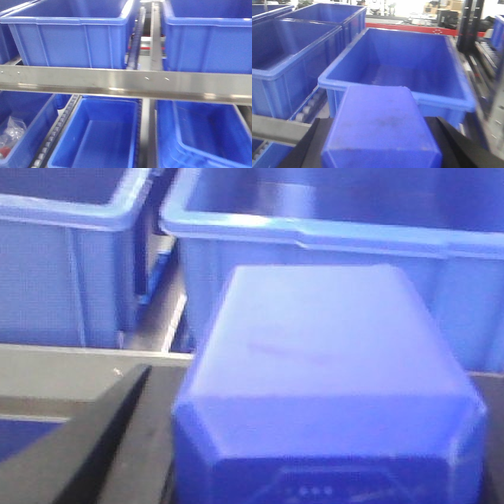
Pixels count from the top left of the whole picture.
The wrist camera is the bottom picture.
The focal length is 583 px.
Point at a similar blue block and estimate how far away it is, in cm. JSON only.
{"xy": [324, 358], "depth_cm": 9.3}
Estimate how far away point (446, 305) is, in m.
0.509
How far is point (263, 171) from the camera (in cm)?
87.6
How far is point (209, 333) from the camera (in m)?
0.102
